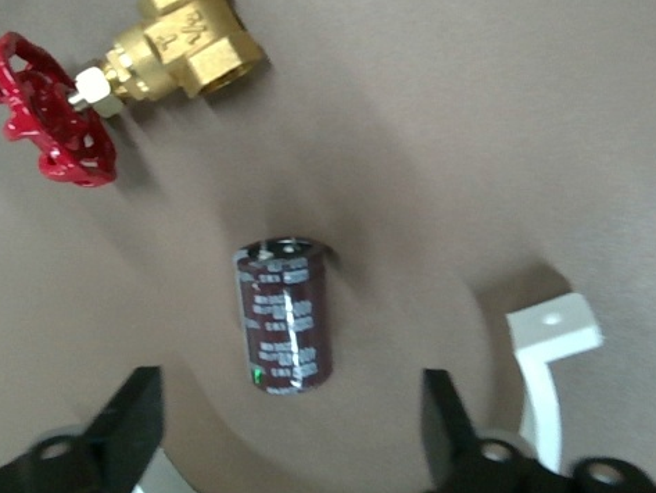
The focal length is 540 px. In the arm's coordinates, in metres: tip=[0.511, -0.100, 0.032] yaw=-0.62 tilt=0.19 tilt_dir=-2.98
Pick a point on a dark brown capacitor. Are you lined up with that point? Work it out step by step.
Dark brown capacitor: at (283, 317)
Spot straight below the gripper: (298, 383)
Gap right in the image: about -0.004 m
Gap up in the image: about 0.023 m
Image right, in the arm's axes = (cos(yaw), sin(yaw)) = (cos(-0.62), sin(-0.62)) = (0.814, -0.581)
Image up, in the arm's axes = (-sin(yaw), cos(yaw)) = (0.581, 0.814)
Move = gap right * image right + gap up * image up = -0.004 * (0.814, -0.581) + 0.023 * (0.581, 0.814) = (0.010, 0.021) m
Target = tip + move = (0.511, -0.100) + (0.010, 0.021) = (0.521, -0.079) m
Length of the move = sqrt(0.010^2 + 0.021^2) = 0.023 m
Lined up (within 0.02 m)? 0.023 >= 0.02, so no
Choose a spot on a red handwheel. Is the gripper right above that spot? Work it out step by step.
Red handwheel: at (49, 113)
Spot straight below the gripper: (298, 383)
Gap right in the image: about -0.069 m
Gap up in the image: about 0.090 m
Image right, in the arm's axes = (cos(yaw), sin(yaw)) = (cos(-0.62), sin(-0.62)) = (0.814, -0.581)
Image up, in the arm's axes = (-sin(yaw), cos(yaw)) = (0.581, 0.814)
Move = gap right * image right + gap up * image up = -0.069 * (0.814, -0.581) + 0.090 * (0.581, 0.814) = (-0.004, 0.113) m
Target = tip + move = (0.511, -0.100) + (-0.004, 0.113) = (0.507, 0.013) m
Length of the move = sqrt((-0.004)^2 + 0.113^2) = 0.113 m
Lined up (within 0.02 m)? 0.113 >= 0.02, so no
